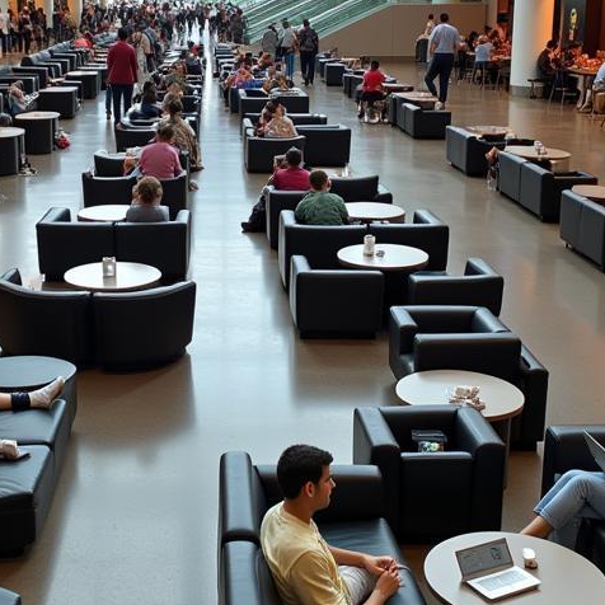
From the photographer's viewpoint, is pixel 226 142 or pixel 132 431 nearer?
pixel 132 431

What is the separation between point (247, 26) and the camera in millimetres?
44877

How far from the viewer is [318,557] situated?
3701mm

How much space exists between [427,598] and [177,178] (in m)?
6.86

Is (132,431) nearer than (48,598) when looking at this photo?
No

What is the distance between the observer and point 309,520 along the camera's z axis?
383 centimetres

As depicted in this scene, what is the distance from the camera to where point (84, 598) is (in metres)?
4.81

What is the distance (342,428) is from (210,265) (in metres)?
4.02

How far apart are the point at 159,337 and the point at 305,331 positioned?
1268 mm

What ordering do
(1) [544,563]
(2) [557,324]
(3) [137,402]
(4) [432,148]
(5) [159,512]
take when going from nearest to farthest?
(1) [544,563] → (5) [159,512] → (3) [137,402] → (2) [557,324] → (4) [432,148]

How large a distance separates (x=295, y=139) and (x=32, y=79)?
1036 centimetres

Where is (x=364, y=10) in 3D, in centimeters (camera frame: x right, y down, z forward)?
(189, -895, 3334)

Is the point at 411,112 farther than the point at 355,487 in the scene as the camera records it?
Yes

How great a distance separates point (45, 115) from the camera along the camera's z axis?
1700 centimetres

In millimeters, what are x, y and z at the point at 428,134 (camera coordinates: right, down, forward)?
(2143, -2877, 18735)

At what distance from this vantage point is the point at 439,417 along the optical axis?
18.4ft

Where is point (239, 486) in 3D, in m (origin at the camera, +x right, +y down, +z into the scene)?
(-0.25, 0.72, 4.35)

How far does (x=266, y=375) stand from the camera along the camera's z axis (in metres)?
7.51

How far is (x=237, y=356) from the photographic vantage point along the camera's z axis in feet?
25.8

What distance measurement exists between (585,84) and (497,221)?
1141 cm

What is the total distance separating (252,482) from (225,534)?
1.38 ft

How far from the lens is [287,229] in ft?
30.0

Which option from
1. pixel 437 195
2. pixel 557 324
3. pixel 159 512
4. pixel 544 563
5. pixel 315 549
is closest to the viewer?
pixel 315 549
